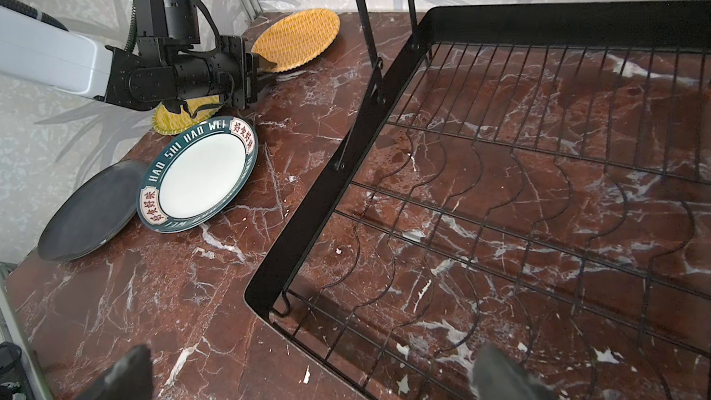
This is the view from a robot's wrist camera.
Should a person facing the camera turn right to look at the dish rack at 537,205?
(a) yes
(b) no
(b) no
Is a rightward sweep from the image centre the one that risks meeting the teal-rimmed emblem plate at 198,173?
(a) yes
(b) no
(b) no
